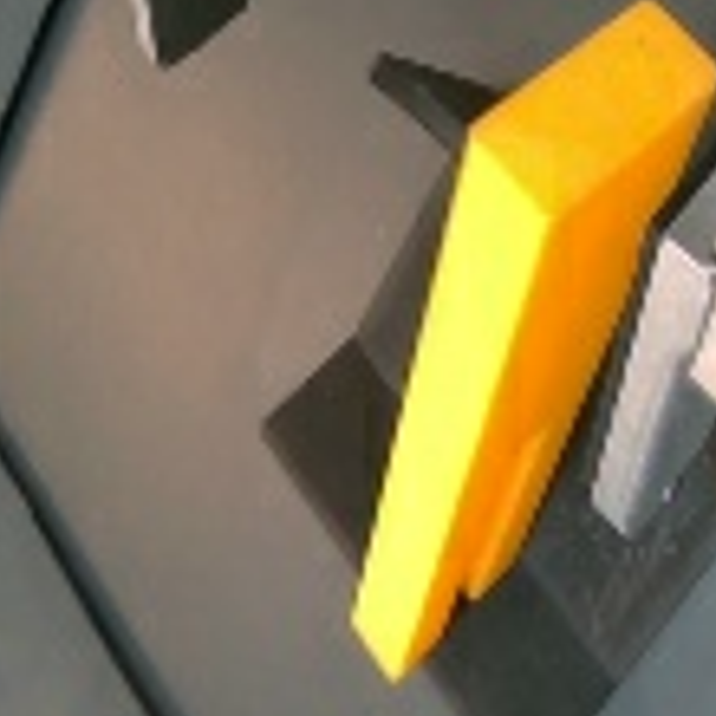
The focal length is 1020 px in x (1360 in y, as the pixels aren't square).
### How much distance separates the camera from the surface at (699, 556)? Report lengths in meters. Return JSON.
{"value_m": 0.29}

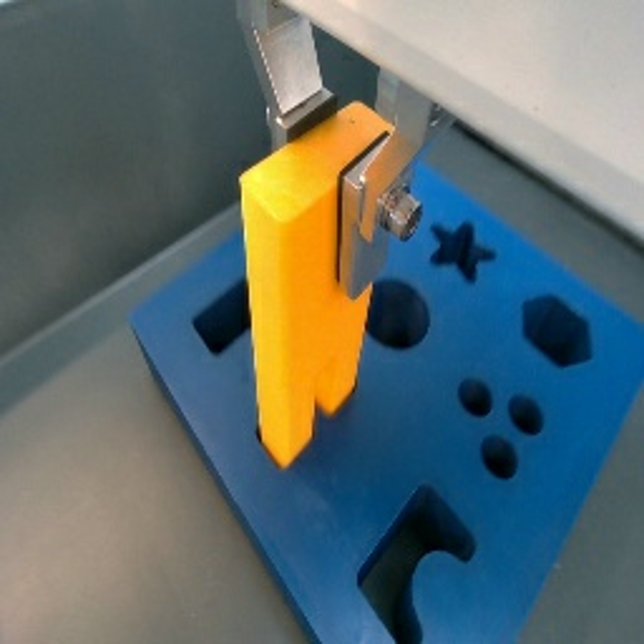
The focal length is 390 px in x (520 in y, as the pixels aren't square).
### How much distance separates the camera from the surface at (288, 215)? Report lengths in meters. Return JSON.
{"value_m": 0.11}

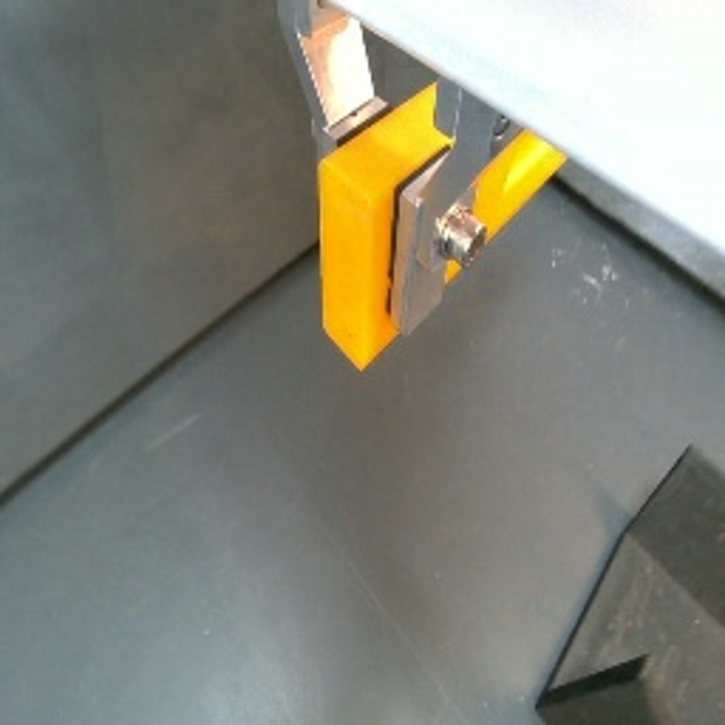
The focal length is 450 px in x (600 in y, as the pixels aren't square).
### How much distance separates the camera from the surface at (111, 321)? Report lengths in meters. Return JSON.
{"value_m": 0.22}

